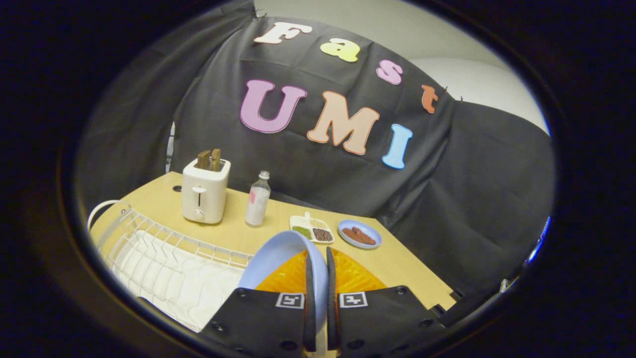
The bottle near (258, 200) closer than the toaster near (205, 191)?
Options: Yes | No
No

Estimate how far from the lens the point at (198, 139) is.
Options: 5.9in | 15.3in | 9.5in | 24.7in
24.7in

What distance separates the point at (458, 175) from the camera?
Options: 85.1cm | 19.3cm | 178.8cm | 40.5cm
85.1cm

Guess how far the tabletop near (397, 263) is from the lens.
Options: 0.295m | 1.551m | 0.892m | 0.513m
0.513m

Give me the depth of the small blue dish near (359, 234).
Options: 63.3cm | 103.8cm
63.3cm

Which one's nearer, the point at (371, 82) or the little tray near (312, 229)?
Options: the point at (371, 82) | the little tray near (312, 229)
the little tray near (312, 229)

